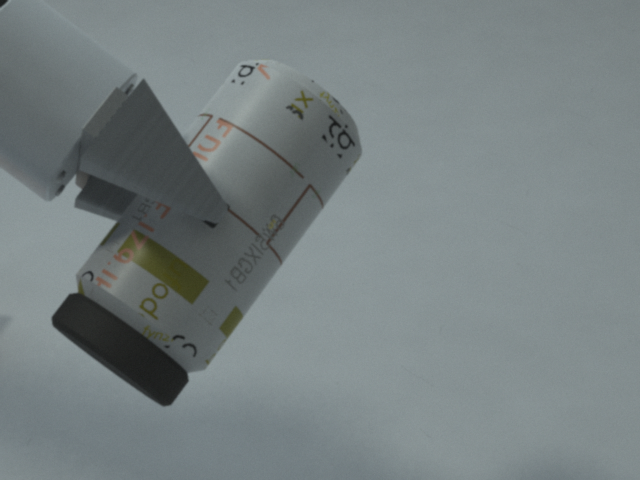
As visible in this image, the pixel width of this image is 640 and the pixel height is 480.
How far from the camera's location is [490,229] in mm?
847

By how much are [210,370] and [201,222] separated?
0.900ft

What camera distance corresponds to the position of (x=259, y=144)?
0.482 m

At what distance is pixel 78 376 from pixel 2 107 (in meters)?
0.305

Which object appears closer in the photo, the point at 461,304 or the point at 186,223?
the point at 186,223

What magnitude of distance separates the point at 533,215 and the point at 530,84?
0.200 metres

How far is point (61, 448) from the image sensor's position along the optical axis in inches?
26.99

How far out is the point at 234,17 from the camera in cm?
117.6

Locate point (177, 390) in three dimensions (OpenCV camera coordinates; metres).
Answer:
(-0.053, 0.056, 0.485)

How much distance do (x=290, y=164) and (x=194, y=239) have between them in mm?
46

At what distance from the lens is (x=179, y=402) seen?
0.713 meters

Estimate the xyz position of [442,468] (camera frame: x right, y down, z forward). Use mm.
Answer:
(61, 114, 657)

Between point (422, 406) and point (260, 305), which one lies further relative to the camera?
point (260, 305)

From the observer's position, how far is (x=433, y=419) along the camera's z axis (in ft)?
2.262

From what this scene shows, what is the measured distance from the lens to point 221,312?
48.0 centimetres

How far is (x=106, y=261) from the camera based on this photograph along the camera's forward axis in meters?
0.477

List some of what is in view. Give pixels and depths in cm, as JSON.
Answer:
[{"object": "jar", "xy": [198, 270], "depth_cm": 47.2}]

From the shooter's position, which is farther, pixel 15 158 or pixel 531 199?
pixel 531 199
